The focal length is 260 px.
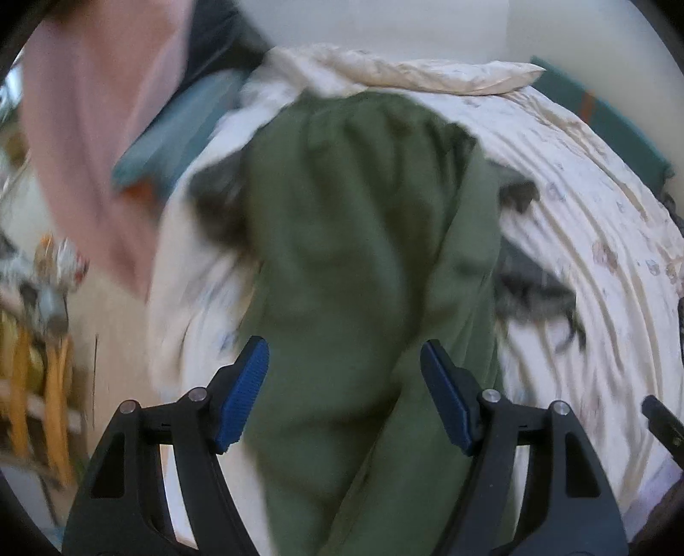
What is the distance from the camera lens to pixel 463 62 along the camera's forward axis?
28.15 inches

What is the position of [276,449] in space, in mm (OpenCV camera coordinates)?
(-61, 162, 200)

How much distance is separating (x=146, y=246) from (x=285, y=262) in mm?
405

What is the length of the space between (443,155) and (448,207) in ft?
0.223

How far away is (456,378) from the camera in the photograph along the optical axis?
0.269 ft

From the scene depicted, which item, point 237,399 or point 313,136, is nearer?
point 237,399

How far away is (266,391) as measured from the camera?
227 mm

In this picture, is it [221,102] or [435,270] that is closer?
[435,270]

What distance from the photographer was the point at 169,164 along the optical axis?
0.867 feet

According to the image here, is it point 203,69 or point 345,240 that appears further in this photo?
point 203,69

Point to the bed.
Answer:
(599, 223)

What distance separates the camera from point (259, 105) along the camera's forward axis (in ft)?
1.634

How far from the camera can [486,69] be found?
63.5 cm

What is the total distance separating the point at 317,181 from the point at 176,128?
0.770 feet

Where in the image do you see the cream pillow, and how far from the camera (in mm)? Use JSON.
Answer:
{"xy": [428, 75], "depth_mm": 650}

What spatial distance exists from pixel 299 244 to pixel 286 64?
2.388ft

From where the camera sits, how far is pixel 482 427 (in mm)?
61

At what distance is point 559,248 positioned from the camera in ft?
1.045

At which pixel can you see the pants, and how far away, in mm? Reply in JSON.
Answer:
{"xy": [364, 265], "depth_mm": 248}

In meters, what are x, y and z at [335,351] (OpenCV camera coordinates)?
(-0.006, 0.072, 0.239)
